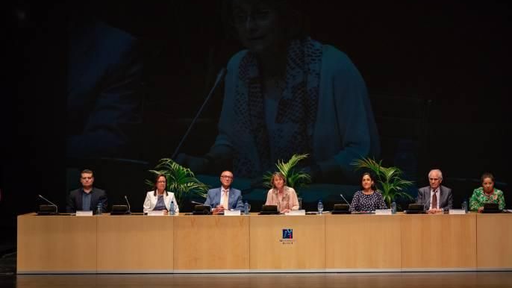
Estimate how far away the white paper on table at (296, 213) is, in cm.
686.3
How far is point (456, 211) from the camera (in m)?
6.957
